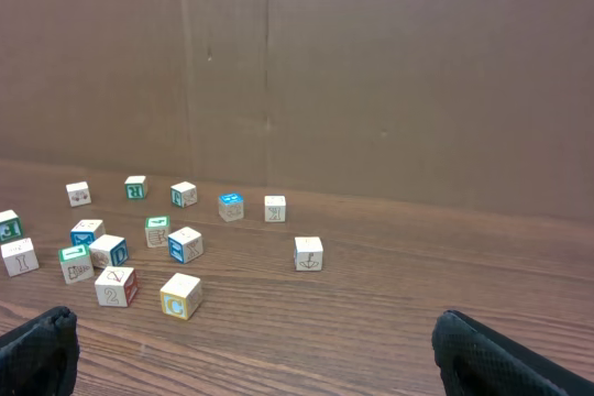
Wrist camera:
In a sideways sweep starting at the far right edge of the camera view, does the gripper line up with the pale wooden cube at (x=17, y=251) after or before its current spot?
After.

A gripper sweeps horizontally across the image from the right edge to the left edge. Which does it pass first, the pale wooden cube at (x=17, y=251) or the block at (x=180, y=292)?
The block.

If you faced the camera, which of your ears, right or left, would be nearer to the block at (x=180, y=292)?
Right.

